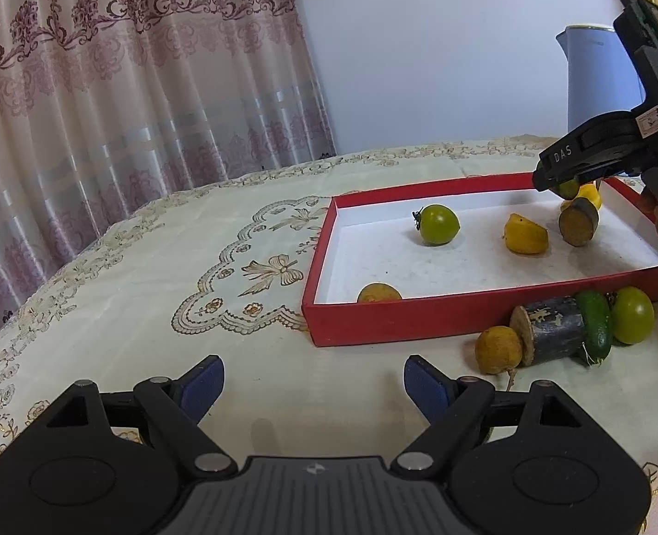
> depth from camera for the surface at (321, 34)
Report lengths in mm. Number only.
1134
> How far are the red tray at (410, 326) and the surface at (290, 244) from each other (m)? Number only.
0.196
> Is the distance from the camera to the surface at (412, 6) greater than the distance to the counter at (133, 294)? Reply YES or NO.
YES
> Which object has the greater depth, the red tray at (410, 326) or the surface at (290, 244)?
surface at (290, 244)
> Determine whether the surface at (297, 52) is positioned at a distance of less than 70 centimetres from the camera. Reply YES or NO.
NO
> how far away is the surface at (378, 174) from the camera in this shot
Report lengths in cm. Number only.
50.7
